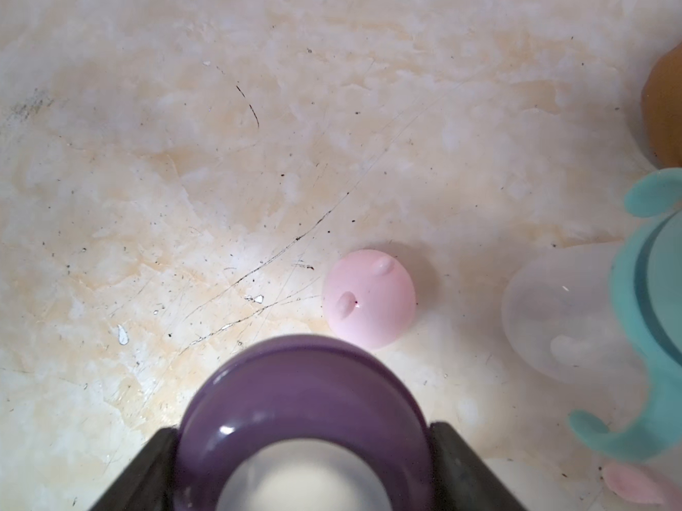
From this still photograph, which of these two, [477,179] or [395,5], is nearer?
[477,179]

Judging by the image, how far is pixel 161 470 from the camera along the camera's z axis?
0.069 meters

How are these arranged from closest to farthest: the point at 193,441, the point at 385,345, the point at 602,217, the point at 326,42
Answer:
1. the point at 193,441
2. the point at 385,345
3. the point at 602,217
4. the point at 326,42

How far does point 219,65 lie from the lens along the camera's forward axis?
1.061 ft

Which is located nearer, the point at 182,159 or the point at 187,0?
the point at 182,159

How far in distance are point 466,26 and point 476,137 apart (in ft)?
0.340

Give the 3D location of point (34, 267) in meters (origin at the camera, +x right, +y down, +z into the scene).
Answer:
(-0.279, 0.011, 0.280)

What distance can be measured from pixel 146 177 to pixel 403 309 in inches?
9.85

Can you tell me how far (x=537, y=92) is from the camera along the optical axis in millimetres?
313

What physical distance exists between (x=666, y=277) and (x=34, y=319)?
1.344 feet

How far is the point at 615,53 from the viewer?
0.321 meters

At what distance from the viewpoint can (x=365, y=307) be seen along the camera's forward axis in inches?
8.82

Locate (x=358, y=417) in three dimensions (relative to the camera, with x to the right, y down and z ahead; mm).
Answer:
(3, 33, 76)

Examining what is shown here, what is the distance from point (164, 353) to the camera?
10.39 inches

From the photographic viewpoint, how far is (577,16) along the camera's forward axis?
329 millimetres

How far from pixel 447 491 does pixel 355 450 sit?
2.1cm

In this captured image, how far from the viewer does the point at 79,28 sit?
1.103ft

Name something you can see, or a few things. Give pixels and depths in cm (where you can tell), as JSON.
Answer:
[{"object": "clear teat", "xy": [305, 489]}, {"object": "eared pink cap", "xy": [369, 300], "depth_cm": 22.4}, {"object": "purple teat collar", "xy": [300, 384], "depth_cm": 7.6}]
